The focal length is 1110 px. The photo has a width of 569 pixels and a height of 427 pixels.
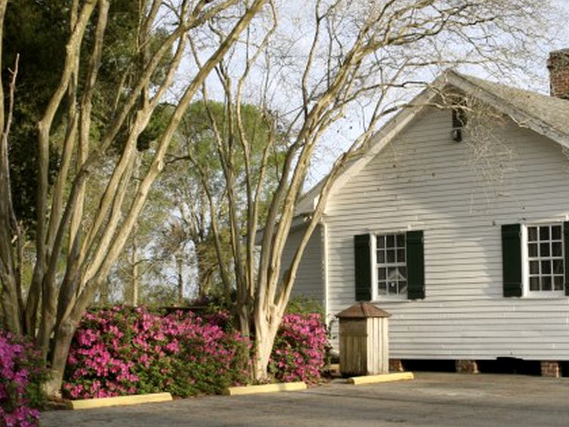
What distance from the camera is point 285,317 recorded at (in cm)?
1866

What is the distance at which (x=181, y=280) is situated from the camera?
51159 mm

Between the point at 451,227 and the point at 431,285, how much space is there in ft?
3.95

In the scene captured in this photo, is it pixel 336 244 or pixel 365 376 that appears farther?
pixel 336 244

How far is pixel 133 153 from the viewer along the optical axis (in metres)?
16.3

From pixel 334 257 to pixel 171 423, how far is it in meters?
10.1

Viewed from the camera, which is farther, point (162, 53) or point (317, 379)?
point (317, 379)

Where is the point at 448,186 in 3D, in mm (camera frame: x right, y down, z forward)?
(3149, -526, 21282)

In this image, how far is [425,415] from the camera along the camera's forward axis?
1391cm

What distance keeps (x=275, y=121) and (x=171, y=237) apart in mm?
29975

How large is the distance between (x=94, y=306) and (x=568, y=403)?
277 inches

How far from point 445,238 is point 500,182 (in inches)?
65.0

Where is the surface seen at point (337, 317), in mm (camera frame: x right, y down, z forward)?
(968, 1900, 20306)

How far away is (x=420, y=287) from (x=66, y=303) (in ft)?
27.1

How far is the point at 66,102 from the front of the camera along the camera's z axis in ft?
71.9

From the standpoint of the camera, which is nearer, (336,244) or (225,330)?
(225,330)

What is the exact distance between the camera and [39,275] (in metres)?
15.7

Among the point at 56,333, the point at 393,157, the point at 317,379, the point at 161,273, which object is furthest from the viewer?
the point at 161,273

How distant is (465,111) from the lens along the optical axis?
1954cm

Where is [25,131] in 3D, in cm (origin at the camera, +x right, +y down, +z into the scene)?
(-504, -160, 2243)

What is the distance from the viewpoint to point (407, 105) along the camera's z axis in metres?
18.7

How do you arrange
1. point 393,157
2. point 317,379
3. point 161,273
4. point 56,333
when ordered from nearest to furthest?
point 56,333
point 317,379
point 393,157
point 161,273

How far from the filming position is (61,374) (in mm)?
15379
